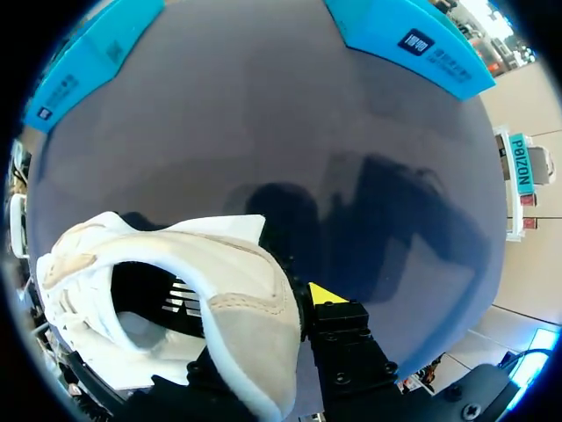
**Let me know the depth of pixel (440, 164).**
roughly 224 millimetres

**What's the spatial distance between pixel (436, 206) and pixel (358, 219)?**
roughly 150 millimetres

**Pixel (371, 188) is how far from the camera?**
roughly 199 millimetres

**Estimate depth: pixel (284, 83).**
roughly 181 millimetres

